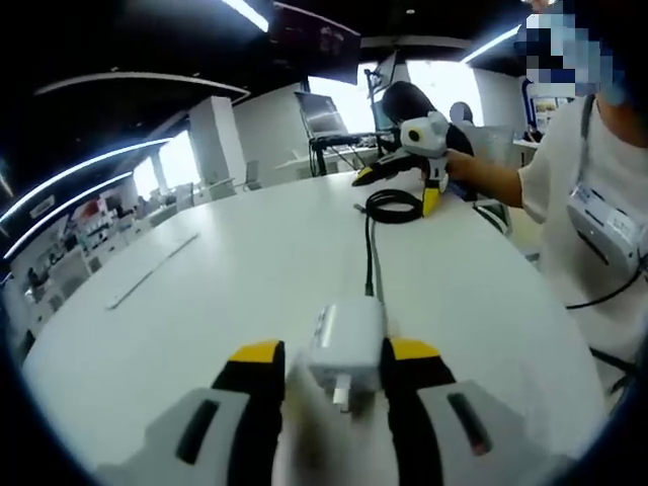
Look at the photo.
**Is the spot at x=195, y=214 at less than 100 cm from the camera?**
yes

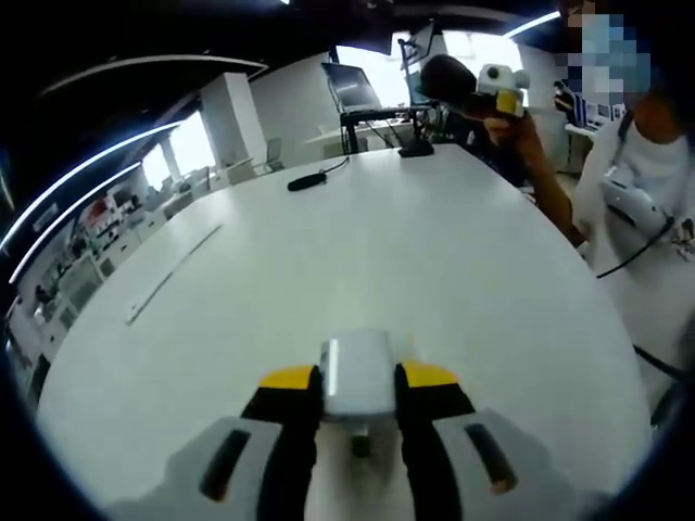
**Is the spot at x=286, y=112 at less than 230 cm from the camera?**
no

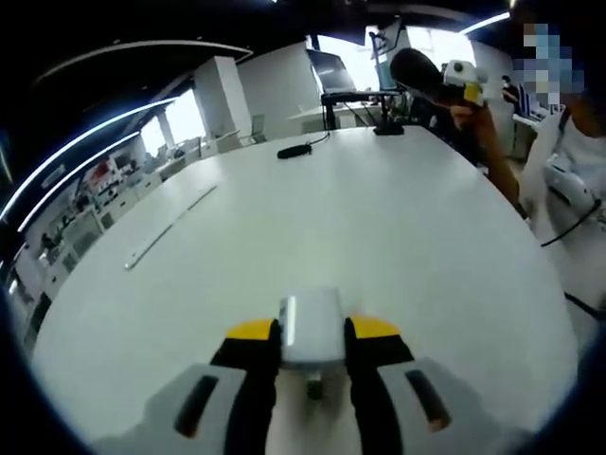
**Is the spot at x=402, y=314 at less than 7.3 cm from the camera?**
no

